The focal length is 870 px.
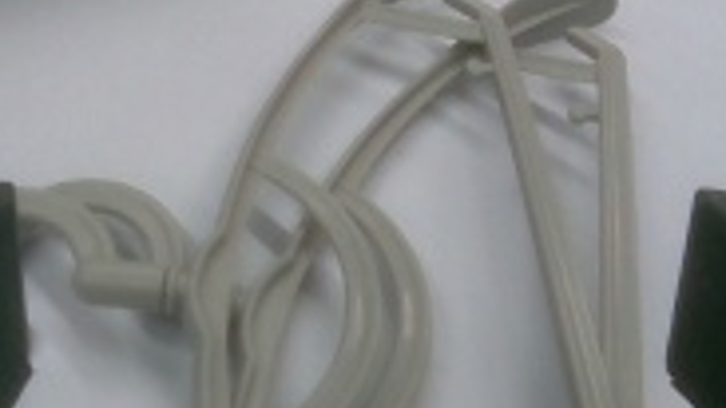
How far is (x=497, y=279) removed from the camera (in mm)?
276

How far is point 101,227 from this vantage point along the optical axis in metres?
0.242

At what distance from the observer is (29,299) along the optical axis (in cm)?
24.5

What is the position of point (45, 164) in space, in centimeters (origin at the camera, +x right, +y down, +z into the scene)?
(-10.9, -1.3, 28.6)

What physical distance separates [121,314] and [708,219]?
7.31 inches

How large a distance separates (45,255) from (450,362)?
0.125 metres

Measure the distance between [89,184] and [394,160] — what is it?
108mm

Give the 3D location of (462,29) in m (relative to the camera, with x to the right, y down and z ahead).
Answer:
(0.038, -0.068, 0.339)

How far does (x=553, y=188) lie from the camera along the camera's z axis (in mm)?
312

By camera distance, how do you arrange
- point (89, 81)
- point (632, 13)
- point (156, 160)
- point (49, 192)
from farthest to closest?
point (632, 13), point (89, 81), point (156, 160), point (49, 192)

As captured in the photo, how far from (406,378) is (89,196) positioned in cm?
11.1

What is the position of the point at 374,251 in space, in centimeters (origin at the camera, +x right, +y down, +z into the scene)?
(0.3, 1.5, 27.2)

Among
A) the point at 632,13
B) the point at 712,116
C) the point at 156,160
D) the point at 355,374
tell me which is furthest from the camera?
the point at 632,13

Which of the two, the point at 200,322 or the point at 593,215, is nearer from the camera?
the point at 200,322

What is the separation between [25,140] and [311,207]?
0.353ft

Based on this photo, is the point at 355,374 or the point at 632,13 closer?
the point at 355,374

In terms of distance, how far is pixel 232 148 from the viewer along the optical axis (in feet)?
1.002

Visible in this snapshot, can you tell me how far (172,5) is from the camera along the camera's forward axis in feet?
1.202

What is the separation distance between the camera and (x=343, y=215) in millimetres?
263

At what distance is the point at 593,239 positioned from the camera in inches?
11.67

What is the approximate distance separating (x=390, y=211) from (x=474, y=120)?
0.209 ft

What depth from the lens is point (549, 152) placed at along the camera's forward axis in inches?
12.92

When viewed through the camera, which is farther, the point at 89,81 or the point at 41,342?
the point at 89,81
